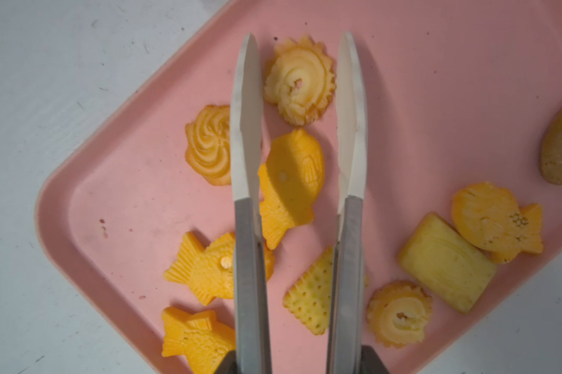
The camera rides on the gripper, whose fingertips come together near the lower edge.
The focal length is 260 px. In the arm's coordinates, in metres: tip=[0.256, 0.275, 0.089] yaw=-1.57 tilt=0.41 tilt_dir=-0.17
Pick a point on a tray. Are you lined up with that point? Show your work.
Tray: at (480, 47)
Going straight down, the gripper lands at: (275, 289)
Gap right in the picture: about 0.126 m
Gap up in the picture: about 0.144 m
Picture right, in the arm's axes = (cos(yaw), sin(yaw)) = (cos(-1.57), sin(-1.57)) = (0.001, -1.000)
Picture up, in the arm's axes = (-sin(yaw), cos(yaw)) = (1.000, 0.001)
Move = gap right * picture right + gap up * picture up = 0.126 * (0.001, -1.000) + 0.144 * (1.000, 0.001) = (0.144, -0.126) m
Goal = tip + move = (0.256, 0.275) + (0.144, -0.126) = (0.400, 0.149) m
Length of the move = sqrt(0.144^2 + (-0.126)^2) = 0.191 m
Lined up (within 0.02 m)? 0.191 >= 0.02, so no
